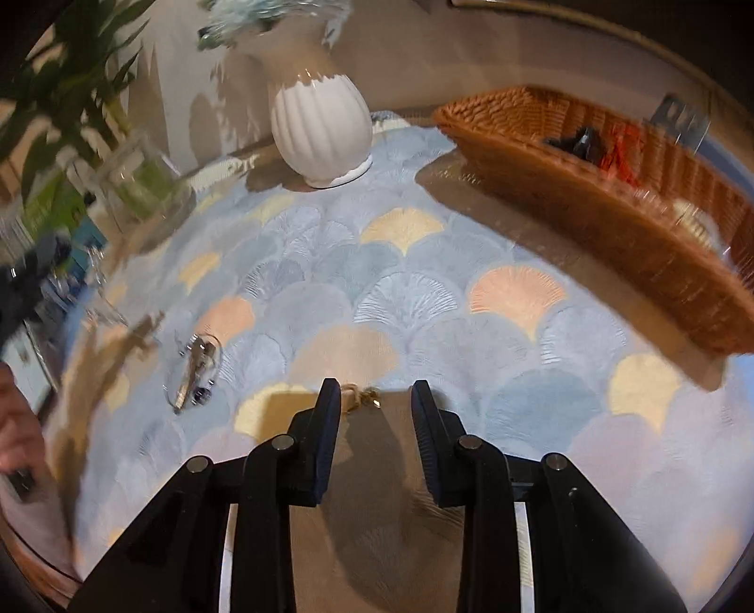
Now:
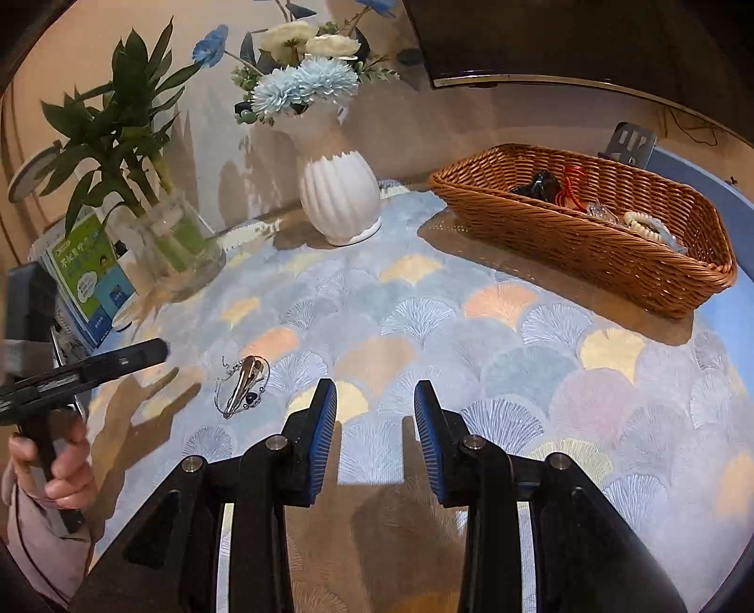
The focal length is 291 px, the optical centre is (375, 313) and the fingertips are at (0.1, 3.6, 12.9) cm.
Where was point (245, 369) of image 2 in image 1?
[193, 353]
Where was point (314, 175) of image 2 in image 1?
[287, 104]
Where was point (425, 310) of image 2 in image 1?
[416, 292]
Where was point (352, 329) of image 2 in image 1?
[319, 309]
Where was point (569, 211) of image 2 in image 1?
[612, 185]
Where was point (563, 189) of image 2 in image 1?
[609, 155]
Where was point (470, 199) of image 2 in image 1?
[487, 145]
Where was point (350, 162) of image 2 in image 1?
[335, 88]
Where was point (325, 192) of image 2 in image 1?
[300, 124]
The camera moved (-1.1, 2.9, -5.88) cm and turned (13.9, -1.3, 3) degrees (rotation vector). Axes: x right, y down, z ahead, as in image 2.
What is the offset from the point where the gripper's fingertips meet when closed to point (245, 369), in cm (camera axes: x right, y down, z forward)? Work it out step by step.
In image 1: (193, 353)
Lens distortion: large, but it mostly cancels out here
Corrected for the turn = (193, 353) rotated by (-13.9, 1.3, -3) degrees = (194, 438)
Shift in y = 438 − 369 = 69 px
Pixels from centre = 438 − 313 = 125 px
Depth = (focal length × move down − pixels from centre × move ahead) / shift = (291 × 2.9 − 125 × (-5.88)) / 69 = (843.9 − (-735)) / 69 = 1578.9 / 69 = 22.9 cm
Right of the camera ≈ -11.2 cm
Down from the camera ≈ 4.7 cm
From the fingertips = (right, down, depth) − fingertips = (-11.2, 4.7, 22.9) − (0.1, 3.6, 12.9) = (-11.3, 1.1, 10.0) cm
Between the fingers? no
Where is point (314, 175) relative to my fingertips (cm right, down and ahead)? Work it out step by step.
In image 1: (287, 104)
Lens distortion: too large to triangulate
Estimated depth ≈ 28.3 cm
Right of the camera ≈ -6.6 cm
Down from the camera ≈ -14.9 cm
From the fingertips = (right, down, depth) − fingertips = (-6.6, -14.9, 28.3) − (0.1, 3.6, 12.9) = (-6.7, -18.5, 15.4) cm
Between the fingers? no
